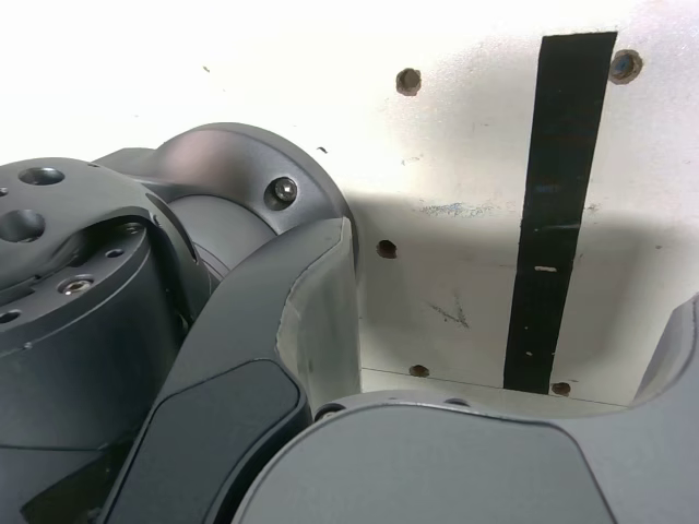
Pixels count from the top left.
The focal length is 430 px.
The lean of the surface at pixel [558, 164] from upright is 89°.
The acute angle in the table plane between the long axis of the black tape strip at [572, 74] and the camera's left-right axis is 84°.
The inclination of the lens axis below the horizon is 54°.
